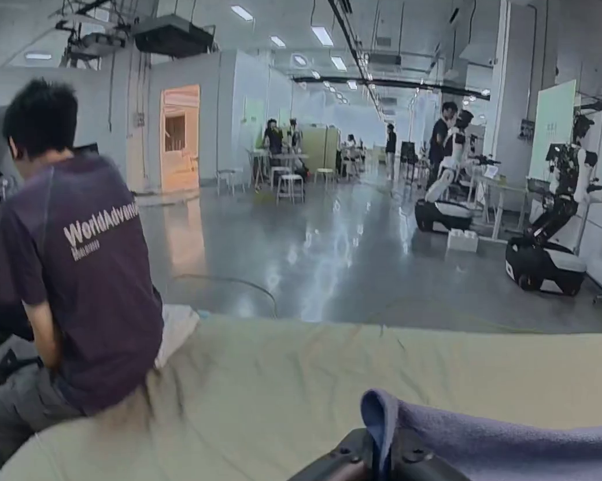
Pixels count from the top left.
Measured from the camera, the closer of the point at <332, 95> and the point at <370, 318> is the point at <370, 318>.
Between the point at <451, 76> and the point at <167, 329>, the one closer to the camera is the point at <167, 329>.
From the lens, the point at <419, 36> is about 6.2 m away.
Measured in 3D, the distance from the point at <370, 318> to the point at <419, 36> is 6.9 m.
